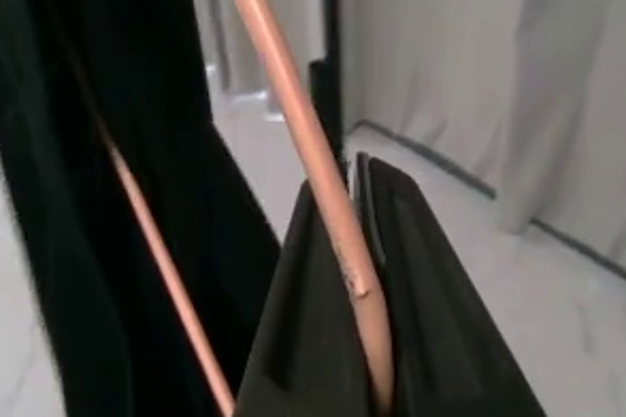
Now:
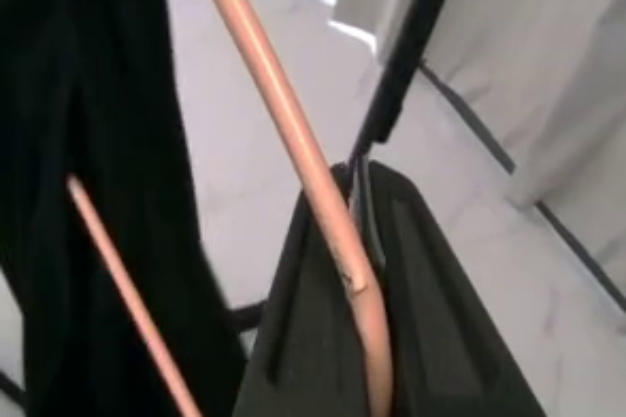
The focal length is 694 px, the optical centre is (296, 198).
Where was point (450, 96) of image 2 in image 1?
[410, 145]
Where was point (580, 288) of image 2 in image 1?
[605, 292]
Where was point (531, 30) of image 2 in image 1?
[460, 59]
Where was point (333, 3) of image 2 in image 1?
[268, 95]
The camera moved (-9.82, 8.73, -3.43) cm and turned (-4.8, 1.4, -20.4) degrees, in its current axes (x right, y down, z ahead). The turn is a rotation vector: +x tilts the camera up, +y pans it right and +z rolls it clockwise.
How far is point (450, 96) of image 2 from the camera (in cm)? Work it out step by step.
Same point in image 1: (410, 145)
Lens distortion: small
Corrected for the turn = (410, 145) rotated by (4.8, -1.4, 20.4) degrees = (415, 128)
Parallax in x = 415 - 450 = -35 px
Pixels from centre = 415 - 296 = 119 px
Depth = (focal length · move right - pixels from centre · move ahead) / parallax = (694 · (-9.82) - 119 · (-3.43)) / (-35) = (-6815.08 - (-408.17)) / (-35) = -6406.91 / (-35) = 183.1 cm
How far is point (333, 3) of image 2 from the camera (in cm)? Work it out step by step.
Same point in image 1: (268, 95)
Lens distortion: small
Corrected for the turn = (268, 95) rotated by (4.8, -1.4, 20.4) degrees = (299, 29)
Parallax in x = 299 - 333 = -34 px
Pixels from centre = 299 - 296 = 3 px
Depth = (focal length · move right - pixels from centre · move ahead) / parallax = (694 · (-9.82) - 3 · (-3.43)) / (-34) = (-6815.08 - (-10.29)) / (-34) = -6804.79 / (-34) = 200.1 cm
